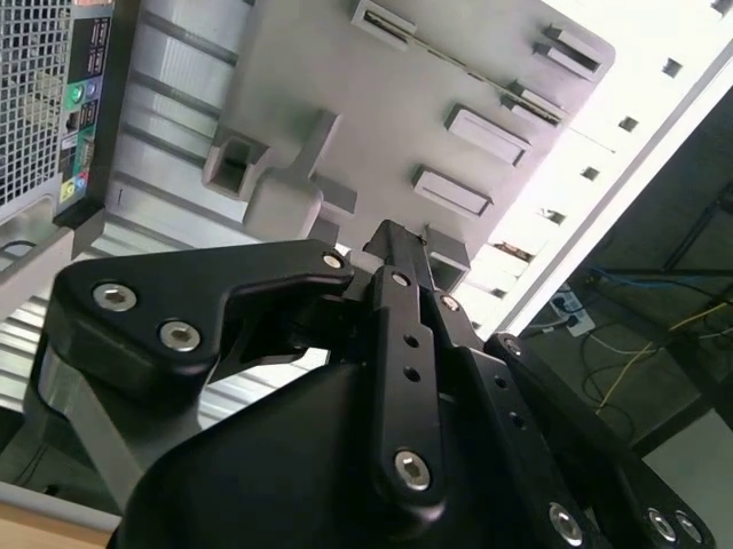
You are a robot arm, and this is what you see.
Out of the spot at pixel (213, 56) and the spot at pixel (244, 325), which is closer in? spot at pixel (244, 325)
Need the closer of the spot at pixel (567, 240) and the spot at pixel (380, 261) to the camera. spot at pixel (380, 261)
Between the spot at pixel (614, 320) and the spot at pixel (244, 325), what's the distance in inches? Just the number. 58.0
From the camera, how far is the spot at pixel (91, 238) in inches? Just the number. 13.5
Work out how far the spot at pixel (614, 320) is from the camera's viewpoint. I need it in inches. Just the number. 53.0
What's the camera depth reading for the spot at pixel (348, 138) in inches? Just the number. 12.5
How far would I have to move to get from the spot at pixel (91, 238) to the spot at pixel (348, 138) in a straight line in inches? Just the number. 8.3
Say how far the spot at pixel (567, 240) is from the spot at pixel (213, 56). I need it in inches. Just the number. 11.6
